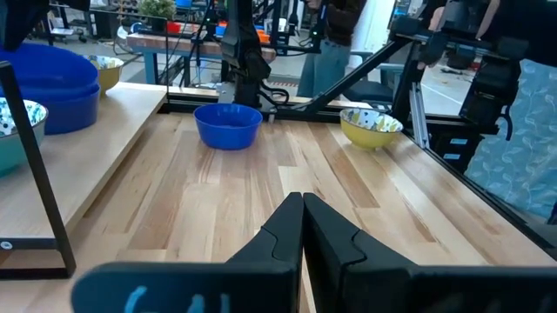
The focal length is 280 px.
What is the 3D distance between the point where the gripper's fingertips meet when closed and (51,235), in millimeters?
229

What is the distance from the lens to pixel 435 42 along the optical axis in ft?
1.85

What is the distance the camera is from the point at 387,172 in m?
0.49

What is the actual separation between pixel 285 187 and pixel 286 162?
7.5cm

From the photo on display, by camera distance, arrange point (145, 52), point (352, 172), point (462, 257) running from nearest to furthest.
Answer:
point (462, 257) → point (352, 172) → point (145, 52)

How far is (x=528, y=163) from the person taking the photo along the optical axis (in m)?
1.43

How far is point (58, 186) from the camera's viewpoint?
0.28 meters

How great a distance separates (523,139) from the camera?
1.44 m

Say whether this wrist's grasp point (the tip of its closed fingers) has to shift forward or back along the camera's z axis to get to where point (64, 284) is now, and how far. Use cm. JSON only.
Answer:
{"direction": "forward", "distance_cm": 12.7}

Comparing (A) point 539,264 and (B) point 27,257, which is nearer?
(B) point 27,257

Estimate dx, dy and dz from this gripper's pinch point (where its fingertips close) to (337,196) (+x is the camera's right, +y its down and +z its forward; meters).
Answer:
(0.071, 0.034, 0.295)

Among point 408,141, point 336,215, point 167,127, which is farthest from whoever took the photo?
point 408,141

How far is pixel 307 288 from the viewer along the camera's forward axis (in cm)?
26.4

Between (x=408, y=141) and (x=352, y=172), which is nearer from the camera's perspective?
(x=352, y=172)

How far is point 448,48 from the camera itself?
570 millimetres

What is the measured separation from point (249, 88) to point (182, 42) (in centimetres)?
115.5

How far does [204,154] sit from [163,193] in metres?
0.12

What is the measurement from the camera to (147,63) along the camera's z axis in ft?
5.04

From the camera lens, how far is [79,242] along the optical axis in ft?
0.90

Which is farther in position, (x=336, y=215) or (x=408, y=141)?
(x=408, y=141)

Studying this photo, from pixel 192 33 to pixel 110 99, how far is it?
1.27 metres

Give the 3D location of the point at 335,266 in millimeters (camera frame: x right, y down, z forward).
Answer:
(13, 25, 66)

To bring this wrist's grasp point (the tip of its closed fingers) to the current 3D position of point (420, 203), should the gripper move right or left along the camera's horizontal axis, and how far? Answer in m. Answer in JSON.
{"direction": "right", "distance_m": 0.199}

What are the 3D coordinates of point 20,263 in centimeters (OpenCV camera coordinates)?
(-23.0, 9.2, 24.7)

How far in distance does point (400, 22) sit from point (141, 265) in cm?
67.6

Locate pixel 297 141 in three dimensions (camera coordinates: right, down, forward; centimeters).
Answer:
(3.3, -3.5, 55.0)

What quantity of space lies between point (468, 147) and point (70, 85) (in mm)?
862
